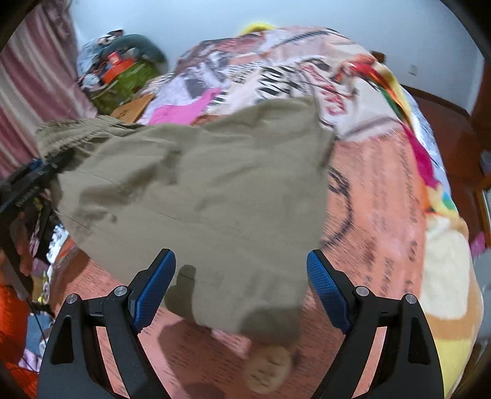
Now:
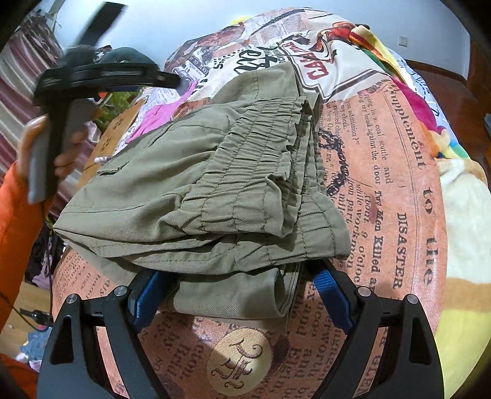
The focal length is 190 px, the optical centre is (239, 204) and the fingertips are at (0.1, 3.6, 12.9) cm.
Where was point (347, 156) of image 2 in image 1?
[353, 201]
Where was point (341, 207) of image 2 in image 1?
[344, 249]
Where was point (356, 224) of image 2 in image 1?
[353, 264]
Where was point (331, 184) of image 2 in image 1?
[339, 230]
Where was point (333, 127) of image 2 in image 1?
[344, 169]
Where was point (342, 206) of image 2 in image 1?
[344, 249]
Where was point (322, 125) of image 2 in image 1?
[334, 165]
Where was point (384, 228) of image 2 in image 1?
[374, 270]
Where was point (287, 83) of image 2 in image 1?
[308, 119]
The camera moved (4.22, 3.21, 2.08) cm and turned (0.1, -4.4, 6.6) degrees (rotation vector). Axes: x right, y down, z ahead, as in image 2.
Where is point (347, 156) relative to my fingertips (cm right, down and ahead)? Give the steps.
Same point in image 1: (353, 201)
Lens distortion: too large to triangulate
Estimated depth ≈ 18.0 cm
Right of the camera ≈ 11.8 cm
Down from the camera ≈ -5.3 cm
Offset = (right, down, depth) − fingertips = (11.8, -5.3, 18.0) − (0.1, 3.6, 12.9) = (11.7, -8.9, 5.1) cm
Between the fingers? no
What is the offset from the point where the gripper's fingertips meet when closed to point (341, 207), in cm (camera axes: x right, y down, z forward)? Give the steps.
Same point in image 1: (344, 249)
Lens distortion: too large to triangulate
Estimated depth ≈ 13.9 cm
Right of the camera ≈ 8.3 cm
Down from the camera ≈ 0.2 cm
Offset = (right, down, depth) − fingertips = (8.3, 0.2, 13.9) − (0.1, 3.6, 12.9) = (8.2, -3.4, 1.0) cm
Between the fingers? no
